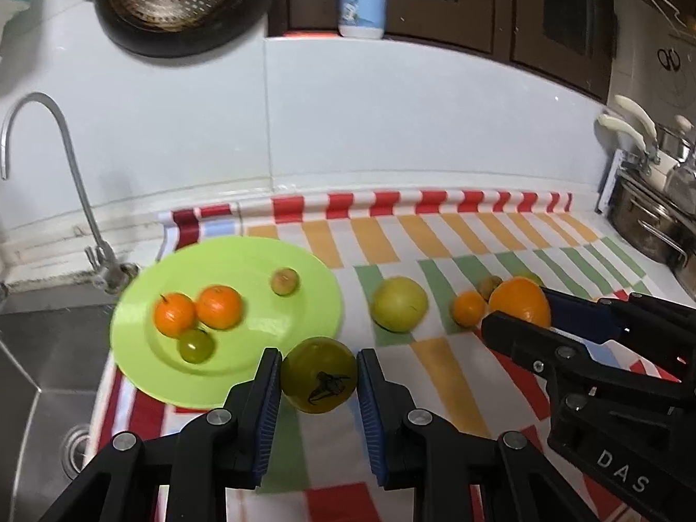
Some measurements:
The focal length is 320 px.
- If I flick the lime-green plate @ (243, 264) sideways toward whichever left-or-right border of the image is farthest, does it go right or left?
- right
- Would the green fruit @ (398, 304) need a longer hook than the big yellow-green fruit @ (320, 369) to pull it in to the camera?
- yes
